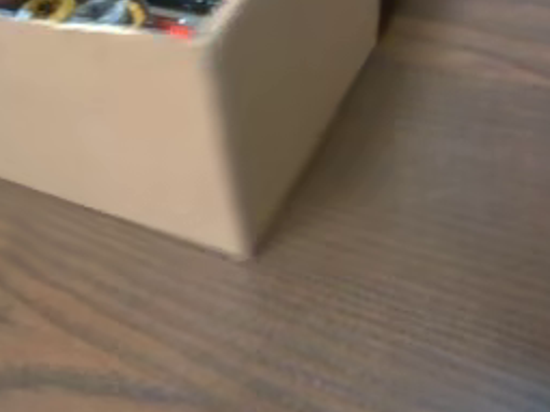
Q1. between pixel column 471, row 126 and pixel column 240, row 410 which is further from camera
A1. I'd go with pixel column 471, row 126.

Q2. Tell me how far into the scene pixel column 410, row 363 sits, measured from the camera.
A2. 235mm, roughly.

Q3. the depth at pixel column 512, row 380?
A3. About 229mm.

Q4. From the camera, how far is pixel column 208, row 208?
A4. Close to 252mm.

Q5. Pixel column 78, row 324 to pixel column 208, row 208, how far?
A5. ~65mm

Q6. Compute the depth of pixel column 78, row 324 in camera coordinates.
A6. The depth is 250mm.

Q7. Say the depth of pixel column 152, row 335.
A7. Estimated at 245mm.

